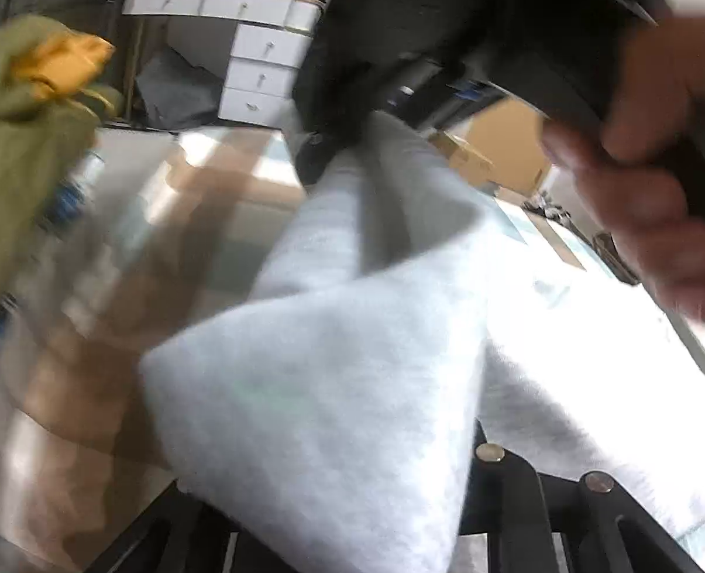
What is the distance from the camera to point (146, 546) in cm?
4.8

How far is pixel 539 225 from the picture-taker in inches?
23.95

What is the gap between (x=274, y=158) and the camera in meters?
0.446

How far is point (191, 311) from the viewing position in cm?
21.4

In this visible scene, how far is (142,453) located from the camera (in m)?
0.138

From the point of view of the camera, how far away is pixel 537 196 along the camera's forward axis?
2.244 meters

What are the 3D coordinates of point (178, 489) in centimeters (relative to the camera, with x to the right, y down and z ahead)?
(-3.8, 4.2, 6.3)

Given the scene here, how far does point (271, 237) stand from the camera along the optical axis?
305 mm

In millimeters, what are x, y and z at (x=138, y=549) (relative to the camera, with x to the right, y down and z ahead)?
(-42, 48, 46)

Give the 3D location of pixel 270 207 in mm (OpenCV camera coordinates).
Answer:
(-81, -77, 345)

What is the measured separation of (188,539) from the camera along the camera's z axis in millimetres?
50

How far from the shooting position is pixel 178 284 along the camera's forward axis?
0.229m
